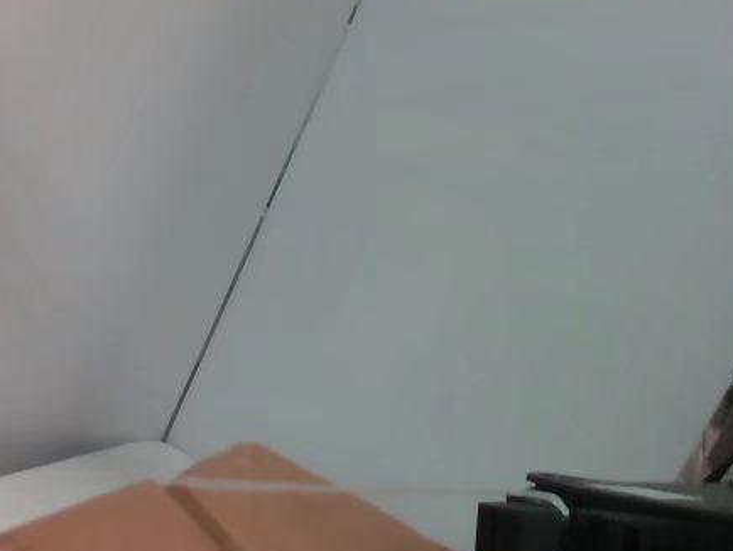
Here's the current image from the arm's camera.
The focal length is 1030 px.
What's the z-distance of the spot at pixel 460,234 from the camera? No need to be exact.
~80 cm
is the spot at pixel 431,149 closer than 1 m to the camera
yep
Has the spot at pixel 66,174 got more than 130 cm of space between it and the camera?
nope
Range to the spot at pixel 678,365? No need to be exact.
~72 cm
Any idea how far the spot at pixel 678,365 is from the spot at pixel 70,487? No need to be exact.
~46 cm
